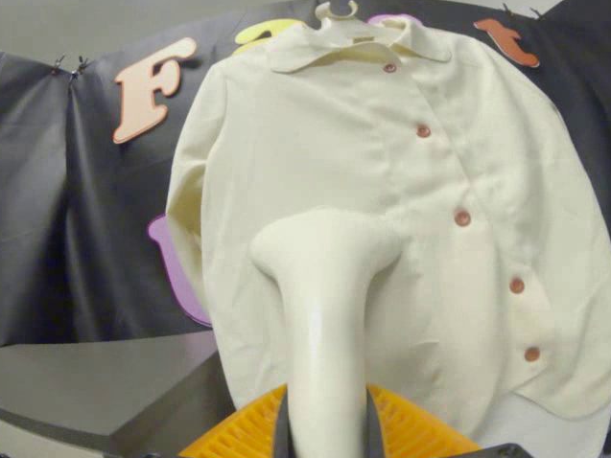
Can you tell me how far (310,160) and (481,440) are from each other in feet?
1.07

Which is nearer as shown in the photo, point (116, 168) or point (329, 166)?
point (329, 166)

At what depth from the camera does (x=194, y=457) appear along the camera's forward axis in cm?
7.0

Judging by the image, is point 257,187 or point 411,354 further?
point 257,187

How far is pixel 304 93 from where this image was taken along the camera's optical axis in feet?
0.95

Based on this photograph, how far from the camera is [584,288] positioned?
208 mm

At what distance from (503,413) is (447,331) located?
11.4 cm

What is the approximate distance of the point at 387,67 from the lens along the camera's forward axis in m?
0.29

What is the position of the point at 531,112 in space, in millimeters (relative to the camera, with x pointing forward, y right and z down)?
(276, 260, -168)

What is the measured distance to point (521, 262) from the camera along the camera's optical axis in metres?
0.23

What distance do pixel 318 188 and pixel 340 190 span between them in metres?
0.02

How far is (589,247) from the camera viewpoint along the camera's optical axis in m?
0.22

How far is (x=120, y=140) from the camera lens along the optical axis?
668 millimetres

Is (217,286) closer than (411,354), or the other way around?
(411,354)

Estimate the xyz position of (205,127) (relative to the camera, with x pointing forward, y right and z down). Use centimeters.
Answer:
(29.0, -10.1, -11.7)

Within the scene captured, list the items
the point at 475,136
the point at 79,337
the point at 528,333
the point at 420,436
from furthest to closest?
the point at 79,337 → the point at 475,136 → the point at 528,333 → the point at 420,436

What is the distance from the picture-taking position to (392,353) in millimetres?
215

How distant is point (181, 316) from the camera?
0.63 m

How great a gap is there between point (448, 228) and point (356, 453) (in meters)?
0.21

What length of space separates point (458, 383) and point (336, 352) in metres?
0.16

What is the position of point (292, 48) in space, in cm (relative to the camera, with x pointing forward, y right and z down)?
(30.3, -2.0, -23.7)

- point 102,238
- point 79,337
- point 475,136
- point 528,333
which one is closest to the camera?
point 528,333

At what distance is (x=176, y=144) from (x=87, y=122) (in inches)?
14.08
